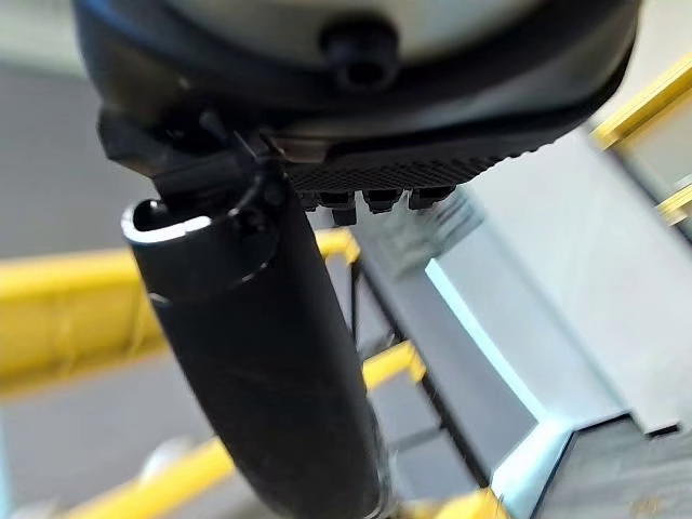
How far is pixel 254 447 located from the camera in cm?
8.2

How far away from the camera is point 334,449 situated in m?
0.084

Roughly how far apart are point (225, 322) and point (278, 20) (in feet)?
0.168

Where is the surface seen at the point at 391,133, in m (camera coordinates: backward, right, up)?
(-0.060, 0.009, 0.025)

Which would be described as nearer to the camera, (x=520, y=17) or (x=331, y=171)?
(x=520, y=17)

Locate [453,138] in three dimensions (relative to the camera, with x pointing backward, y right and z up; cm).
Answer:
(-6.2, 2.1, 2.5)

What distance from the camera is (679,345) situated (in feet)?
4.511

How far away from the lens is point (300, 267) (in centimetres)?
6.8

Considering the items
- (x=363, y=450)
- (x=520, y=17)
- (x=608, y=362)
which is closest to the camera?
(x=520, y=17)

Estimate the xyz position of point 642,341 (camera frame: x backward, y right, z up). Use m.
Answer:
(-1.476, 1.359, -0.331)

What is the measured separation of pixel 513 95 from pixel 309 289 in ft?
0.167

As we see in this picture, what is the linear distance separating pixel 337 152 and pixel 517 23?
34 mm

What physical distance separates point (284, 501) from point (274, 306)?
0.063 meters

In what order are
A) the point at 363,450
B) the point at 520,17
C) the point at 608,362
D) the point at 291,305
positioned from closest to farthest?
the point at 520,17 → the point at 291,305 → the point at 363,450 → the point at 608,362

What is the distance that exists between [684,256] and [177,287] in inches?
76.05

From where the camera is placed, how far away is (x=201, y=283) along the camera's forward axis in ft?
0.202

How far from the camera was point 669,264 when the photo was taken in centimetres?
137.8

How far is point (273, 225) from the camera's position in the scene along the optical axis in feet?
0.203

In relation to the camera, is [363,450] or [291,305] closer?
[291,305]

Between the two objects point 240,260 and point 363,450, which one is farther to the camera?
point 363,450

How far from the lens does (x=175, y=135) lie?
0.060 m

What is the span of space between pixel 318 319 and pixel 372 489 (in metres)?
0.059

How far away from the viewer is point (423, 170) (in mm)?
77
